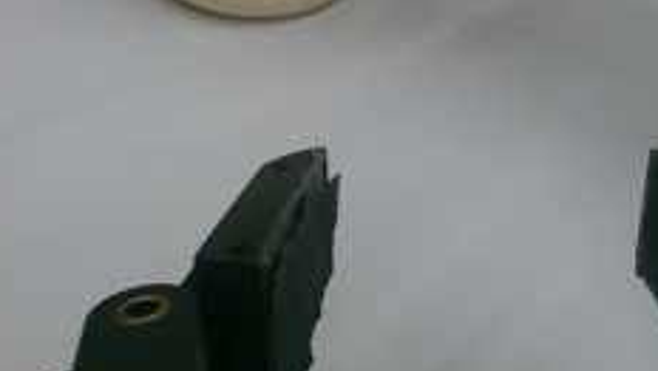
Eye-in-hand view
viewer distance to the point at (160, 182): 219 mm
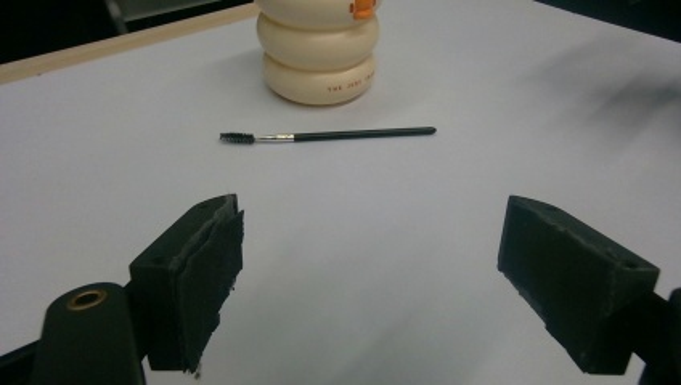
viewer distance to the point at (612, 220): 231 mm
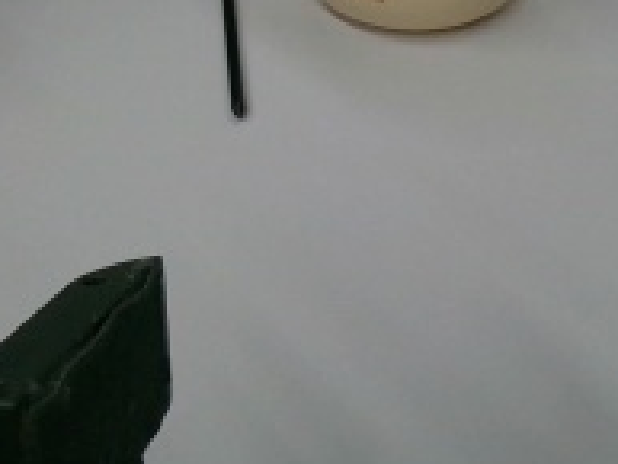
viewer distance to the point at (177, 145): 258 mm
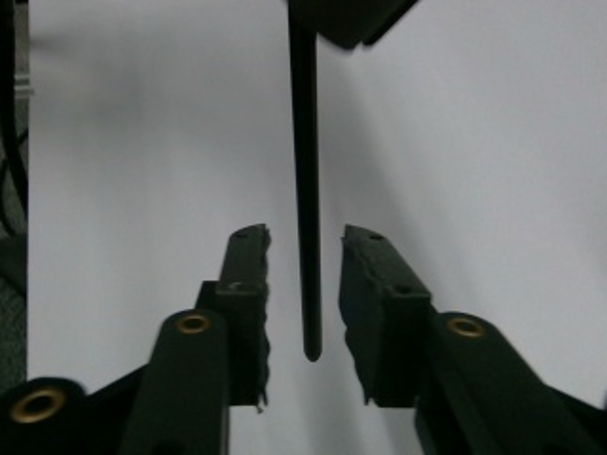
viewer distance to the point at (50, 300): 159 mm
